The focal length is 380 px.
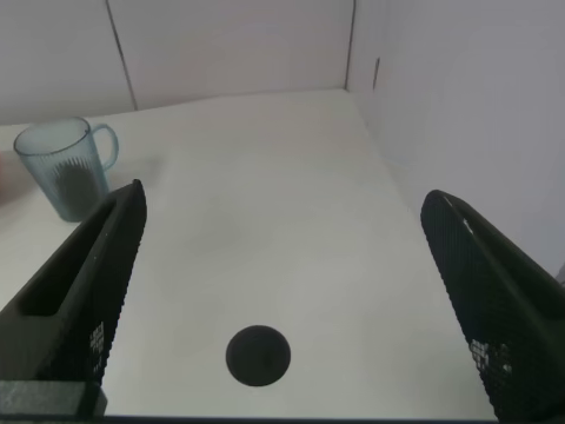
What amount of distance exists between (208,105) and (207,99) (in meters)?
0.02

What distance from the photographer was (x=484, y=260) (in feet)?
0.31

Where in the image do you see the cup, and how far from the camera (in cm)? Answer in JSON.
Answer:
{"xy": [64, 167], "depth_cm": 40.9}

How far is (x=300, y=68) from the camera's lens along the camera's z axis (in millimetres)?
707

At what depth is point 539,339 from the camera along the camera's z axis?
0.08 m

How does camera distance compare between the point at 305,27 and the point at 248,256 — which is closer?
the point at 248,256

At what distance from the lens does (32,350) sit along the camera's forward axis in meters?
0.06

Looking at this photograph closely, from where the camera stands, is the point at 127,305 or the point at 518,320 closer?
the point at 518,320

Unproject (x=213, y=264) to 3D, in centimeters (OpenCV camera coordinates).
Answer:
(-7.7, 5.8, 41.8)

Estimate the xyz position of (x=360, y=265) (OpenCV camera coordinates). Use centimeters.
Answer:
(8.3, 5.8, 41.8)

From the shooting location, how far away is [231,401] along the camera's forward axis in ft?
1.03

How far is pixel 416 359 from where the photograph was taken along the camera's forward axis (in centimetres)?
34.2

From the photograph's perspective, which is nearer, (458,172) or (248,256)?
(458,172)

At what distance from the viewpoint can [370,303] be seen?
0.38m

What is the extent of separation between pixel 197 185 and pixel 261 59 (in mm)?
300

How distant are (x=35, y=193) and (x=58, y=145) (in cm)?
10.1

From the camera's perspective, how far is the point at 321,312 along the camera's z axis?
376mm

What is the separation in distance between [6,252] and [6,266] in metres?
0.03
